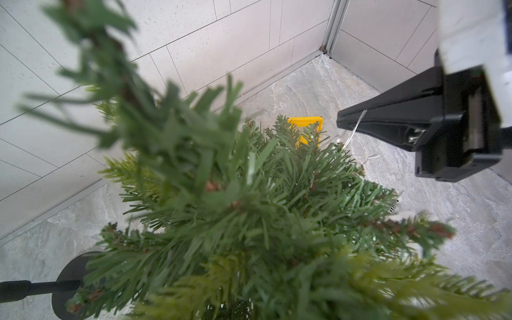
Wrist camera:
Query: Compute the x-y correction (end-effector frame, no approach) needed to point the gripper at the tree at (299,268).
(1) right by 20 millimeters / down by 24 millimeters
(2) right by 20 millimeters / up by 24 millimeters
Result: 2
Query: The tree at (299,268) is how far from the camera?
(1) 129 millimeters
(2) 69 millimeters
Result: 2
